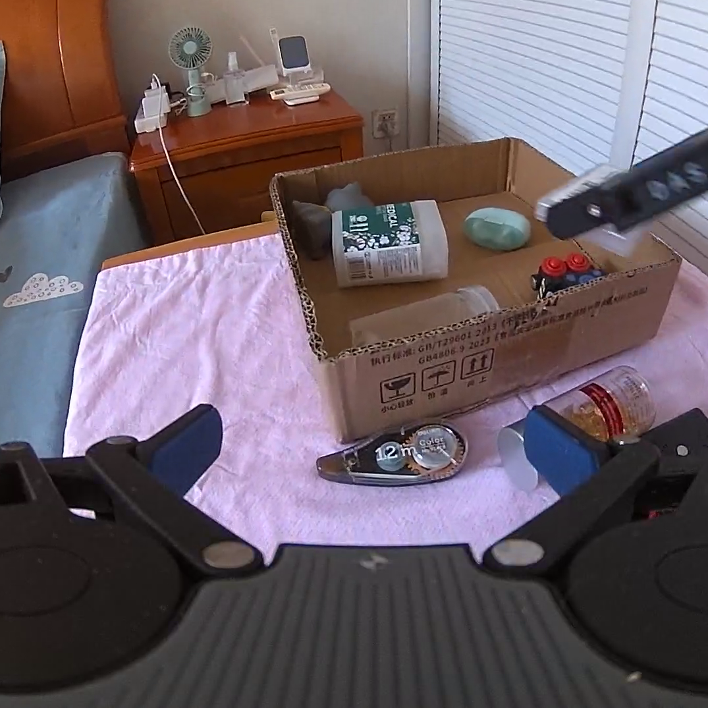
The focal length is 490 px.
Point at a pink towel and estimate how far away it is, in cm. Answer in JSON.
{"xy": [179, 331], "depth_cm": 37.4}
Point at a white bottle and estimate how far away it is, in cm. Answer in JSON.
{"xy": [395, 242], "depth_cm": 35.0}
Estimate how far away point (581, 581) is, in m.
0.052
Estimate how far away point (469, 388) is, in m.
0.287
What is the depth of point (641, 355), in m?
0.328
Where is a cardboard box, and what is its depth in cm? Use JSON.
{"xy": [457, 367], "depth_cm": 27.2}
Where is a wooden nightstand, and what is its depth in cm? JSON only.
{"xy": [226, 153], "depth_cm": 89.7}
